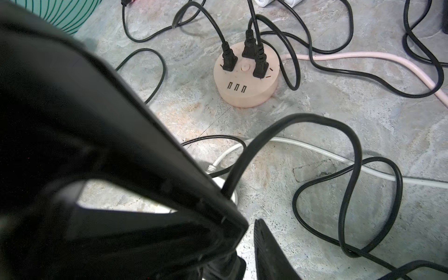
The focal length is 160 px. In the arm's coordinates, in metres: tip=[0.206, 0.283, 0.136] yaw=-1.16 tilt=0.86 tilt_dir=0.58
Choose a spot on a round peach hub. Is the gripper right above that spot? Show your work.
Round peach hub: pixel (246, 77)
Going straight down, the gripper lands at: (228, 228)
Gap right in the image ≈ 0.009 m
Gap up in the image ≈ 0.189 m
Image right, in the arm's axes = (cos(yaw), sin(yaw)) = (cos(-1.16), sin(-1.16)) = (0.399, -0.917)
Image up, in the arm's axes = (-sin(yaw), cos(yaw)) = (0.917, 0.399)
Move = gap right * image right + gap up * image up = 0.009 * (0.399, -0.917) + 0.189 * (0.917, 0.399) = (0.177, 0.067) m
Target = tip + move = (0.206, 0.283) + (0.177, 0.067) = (0.383, 0.350) m
Length of the move = sqrt(0.177^2 + 0.067^2) = 0.189 m
Lined up (within 0.02 m)? 0.189 >= 0.02, so no
